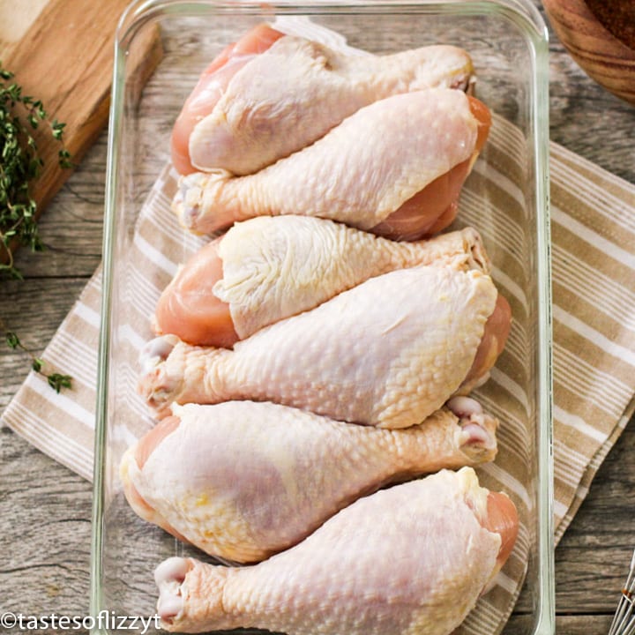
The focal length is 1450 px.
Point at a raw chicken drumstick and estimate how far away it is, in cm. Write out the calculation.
Position in the image: (282, 468)
Endpoints: (126, 492), (494, 437)
Size in pixels = √((494 − 126)² + (492 − 437)²) = 372 px
Physical size ≈ 14.2 cm
Depth = focal length × physical size ÷ size in pixels = 1450 × 14.2 ÷ 372 = 55.3 cm
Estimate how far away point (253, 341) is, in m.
0.569
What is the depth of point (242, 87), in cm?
58.5
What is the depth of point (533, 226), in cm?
60.6
